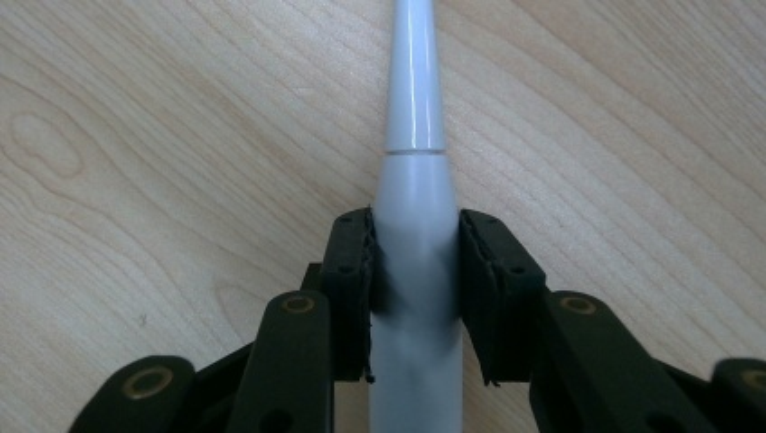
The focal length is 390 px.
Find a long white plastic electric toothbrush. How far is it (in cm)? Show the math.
Pixel: (416, 392)
Opposite edges: (374, 216), (456, 216)
Span in pixels = 456 - 374 = 82 px
Real span ≈ 1.8 cm
Depth = focal length * real span / span in pixels = 390 * 1.8 / 82 = 8.6 cm
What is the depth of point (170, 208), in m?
0.117
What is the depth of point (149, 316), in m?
0.120
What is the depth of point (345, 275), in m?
0.072
